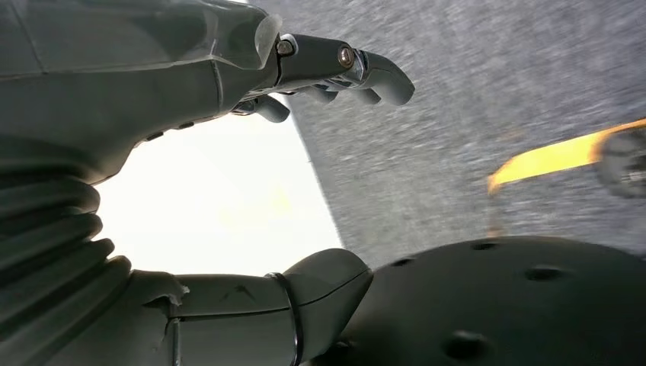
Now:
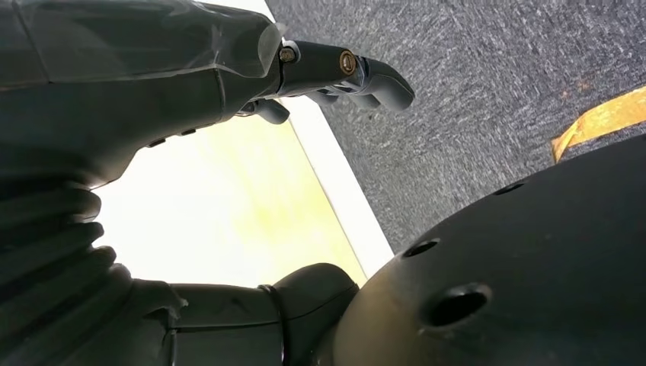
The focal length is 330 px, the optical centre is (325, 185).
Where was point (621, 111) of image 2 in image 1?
[541, 160]
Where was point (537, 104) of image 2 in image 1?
[477, 144]
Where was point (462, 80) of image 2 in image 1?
[418, 111]
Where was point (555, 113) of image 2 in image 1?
[491, 154]
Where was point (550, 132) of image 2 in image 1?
[486, 168]
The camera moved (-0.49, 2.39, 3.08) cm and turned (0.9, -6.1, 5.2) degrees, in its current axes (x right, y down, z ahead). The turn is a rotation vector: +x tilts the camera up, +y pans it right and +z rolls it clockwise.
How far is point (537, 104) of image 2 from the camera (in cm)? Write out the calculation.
Match in image 1: (477, 144)
Lens distortion: small
Corrected for the turn = (477, 144) rotated by (-0.9, 6.1, -5.2) degrees = (517, 131)
Disparity in y = 131 - 104 = 27 px
Pixels from centre = 131 - 185 = -54 px
Depth = (focal length · move down - pixels from centre · move ahead) / disparity = (330 · 2.39 - (-54) · 3.08) / 27 = (788.7 - (-166.32)) / 27 = 955.02 / 27 = 35.4 cm
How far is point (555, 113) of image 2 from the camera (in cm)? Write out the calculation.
Match in image 1: (491, 154)
Lens distortion: small
Corrected for the turn = (491, 154) rotated by (-0.9, 6.1, -5.2) degrees = (534, 140)
Disparity in y = 140 - 113 = 27 px
Pixels from centre = 140 - 185 = -45 px
Depth = (focal length · move down - pixels from centre · move ahead) / disparity = (330 · 2.39 - (-45) · 3.08) / 27 = (788.7 - (-138.6)) / 27 = 927.3 / 27 = 34.3 cm
